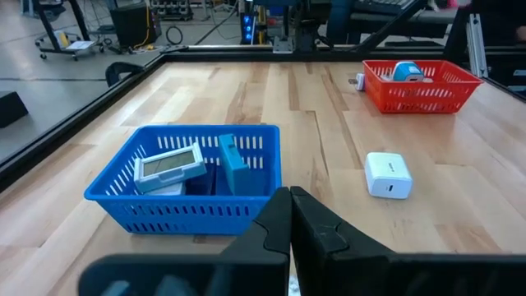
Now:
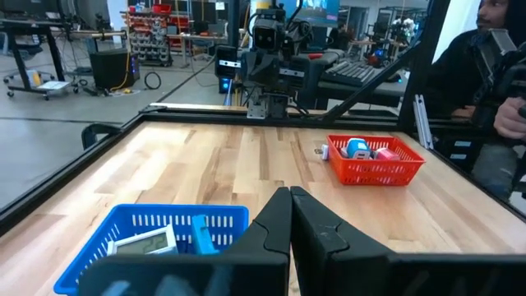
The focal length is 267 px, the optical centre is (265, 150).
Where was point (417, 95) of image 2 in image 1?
[473, 15]
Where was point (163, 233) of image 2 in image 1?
[190, 151]
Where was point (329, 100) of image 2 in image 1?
[362, 35]
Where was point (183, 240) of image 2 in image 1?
[211, 163]
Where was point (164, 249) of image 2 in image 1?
[191, 165]
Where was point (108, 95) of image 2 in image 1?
[133, 53]
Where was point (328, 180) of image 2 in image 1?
[364, 109]
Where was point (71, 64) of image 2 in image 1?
[94, 23]
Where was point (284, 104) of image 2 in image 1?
[314, 34]
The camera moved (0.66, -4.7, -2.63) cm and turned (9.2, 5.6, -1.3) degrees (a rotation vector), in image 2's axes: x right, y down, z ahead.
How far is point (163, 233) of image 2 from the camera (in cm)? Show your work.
Match in image 1: (190, 151)
Lens distortion: small
Without the rotation = (190, 151) rotated by (-9.2, -5.6, 1.3) degrees = (159, 193)
Disparity in y = 193 − 233 = -40 px
Pixels from centre = 193 − 150 = 43 px
Depth = (focal length × move down − pixels from centre × move ahead) / disparity = (267 × (-4.7) − 43 × (-2.63)) / (-40) = (-1254.9 − (-113.09)) / (-40) = -1141.81 / (-40) = 28.5 cm
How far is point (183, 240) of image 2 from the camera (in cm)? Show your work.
Match in image 1: (211, 163)
Lens distortion: small
Without the rotation = (211, 163) rotated by (-9.2, -5.6, 1.3) degrees = (181, 206)
Disparity in y = 206 − 240 = -34 px
Pixels from centre = 206 − 150 = 56 px
Depth = (focal length × move down − pixels from centre × move ahead) / disparity = (267 × (-4.7) − 56 × (-2.63)) / (-34) = (-1254.9 − (-147.28)) / (-34) = -1107.62 / (-34) = 32.6 cm
